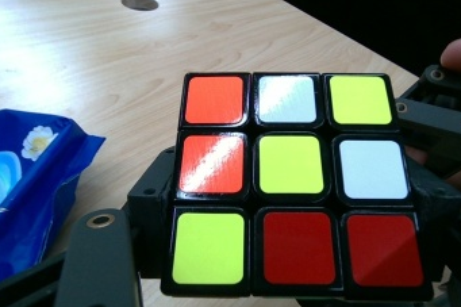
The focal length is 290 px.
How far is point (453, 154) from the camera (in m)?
0.118
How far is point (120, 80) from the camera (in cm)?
29.0
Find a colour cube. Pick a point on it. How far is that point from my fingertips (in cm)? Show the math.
Where the fingertips would meet: pixel (273, 178), depth: about 11.4 cm
Colour cube: pixel (294, 215), depth: about 7.4 cm
Ahead = object depth - fingertip depth = 7.4 - 11.4 = -4.0 cm
Right of the fingertips: about 0.2 cm
Down from the fingertips: about 0.7 cm
Distance = sqrt(ahead^2 + right^2 + down^2) = sqrt((-4.0)^2 + 0.2^2 + 0.7^2) = 4.1 cm
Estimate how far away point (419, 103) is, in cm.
11.9
